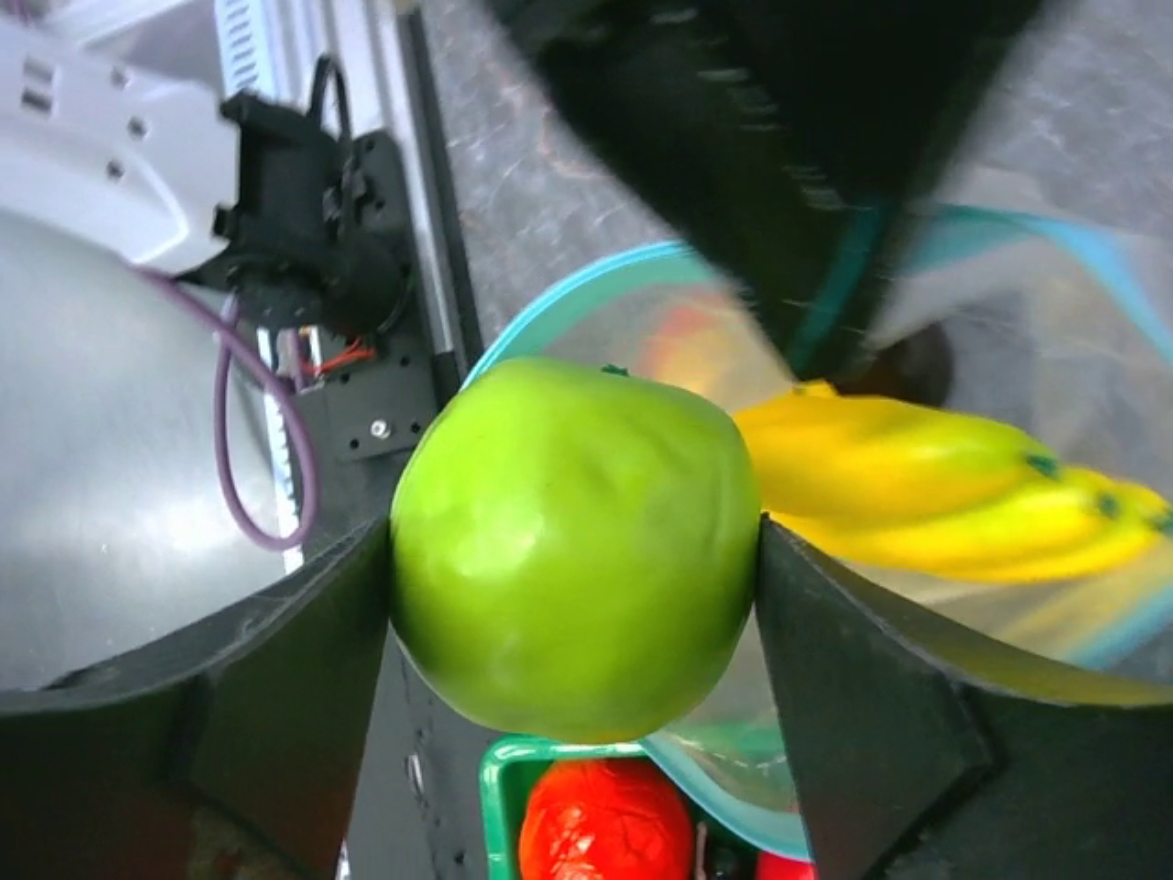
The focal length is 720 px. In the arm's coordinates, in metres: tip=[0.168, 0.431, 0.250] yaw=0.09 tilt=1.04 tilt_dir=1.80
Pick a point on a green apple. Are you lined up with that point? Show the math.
Green apple: at (570, 523)
Spot straight below the gripper: (573, 541)
Error right in the image: about 0.007 m
Error up in the image: about 0.002 m
Image right, in the arm's axes = (cos(yaw), sin(yaw)) = (cos(0.09), sin(0.09)) = (0.996, 0.090)
Image up, in the arm's axes = (-sin(yaw), cos(yaw)) = (-0.090, 0.996)
Move = error right * image right + error up * image up = 0.007 * (0.996, 0.090) + 0.002 * (-0.090, 0.996) = (0.007, 0.003) m
New position = tip + move = (0.168, 0.431) + (0.007, 0.003) = (0.175, 0.434) m
Distance to move = sqrt(0.007^2 + 0.003^2) = 0.008 m
Lined up (within 0.02 m)? 0.008 < 0.02, so yes
